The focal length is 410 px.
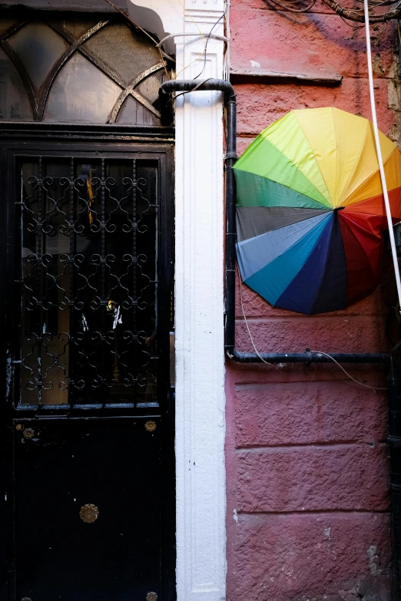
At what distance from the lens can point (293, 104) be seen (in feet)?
9.10

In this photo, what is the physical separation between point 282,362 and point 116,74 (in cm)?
225

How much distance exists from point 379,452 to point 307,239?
1496mm

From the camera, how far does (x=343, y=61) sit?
282cm

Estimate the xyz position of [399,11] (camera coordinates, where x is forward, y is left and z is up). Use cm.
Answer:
(269, -130, 188)

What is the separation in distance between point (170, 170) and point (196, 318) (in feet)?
3.43

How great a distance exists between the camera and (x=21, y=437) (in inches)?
105

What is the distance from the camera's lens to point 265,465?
2639 millimetres

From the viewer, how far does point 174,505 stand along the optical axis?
2.73m

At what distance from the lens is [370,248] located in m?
2.61

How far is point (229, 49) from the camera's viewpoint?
2.70 m

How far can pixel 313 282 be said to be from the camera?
8.60 feet

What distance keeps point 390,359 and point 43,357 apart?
2282 mm

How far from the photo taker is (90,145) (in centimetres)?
278

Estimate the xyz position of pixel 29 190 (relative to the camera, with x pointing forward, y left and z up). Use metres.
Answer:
(2.76, 1.14, 0.73)

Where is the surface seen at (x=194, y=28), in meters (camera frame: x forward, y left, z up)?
(2.66, 0.04, 1.75)

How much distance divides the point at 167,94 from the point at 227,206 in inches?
34.1

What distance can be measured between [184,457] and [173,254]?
1322 millimetres
